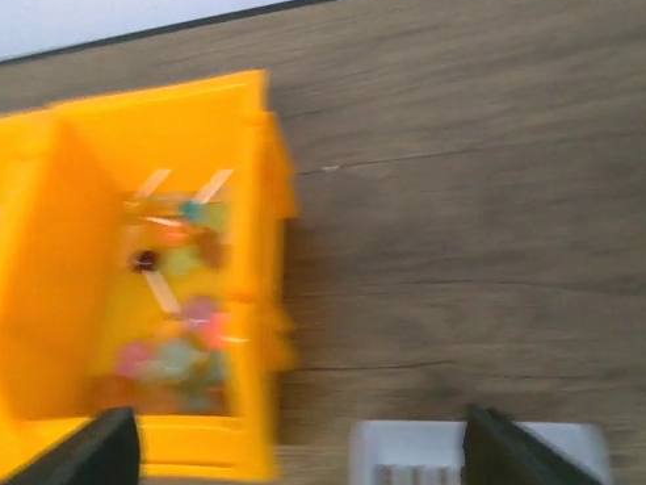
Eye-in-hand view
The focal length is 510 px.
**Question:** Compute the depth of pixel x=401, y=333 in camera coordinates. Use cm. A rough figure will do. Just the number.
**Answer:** 25

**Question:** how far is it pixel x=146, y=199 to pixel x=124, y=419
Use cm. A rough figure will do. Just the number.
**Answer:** 25

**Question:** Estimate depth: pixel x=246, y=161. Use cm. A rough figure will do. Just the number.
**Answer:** 22

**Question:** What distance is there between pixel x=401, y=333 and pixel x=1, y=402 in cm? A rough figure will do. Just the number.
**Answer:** 18

